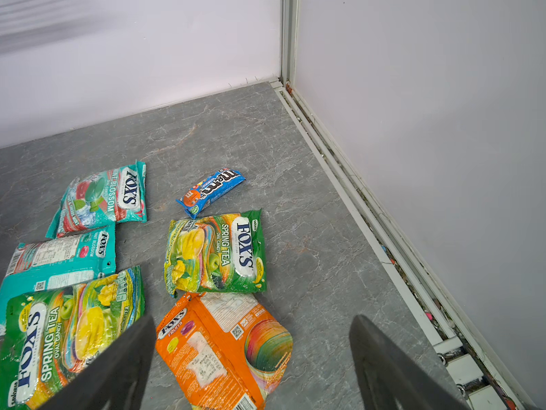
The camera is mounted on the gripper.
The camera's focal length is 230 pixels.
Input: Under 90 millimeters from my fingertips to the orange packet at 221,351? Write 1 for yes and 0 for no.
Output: 0
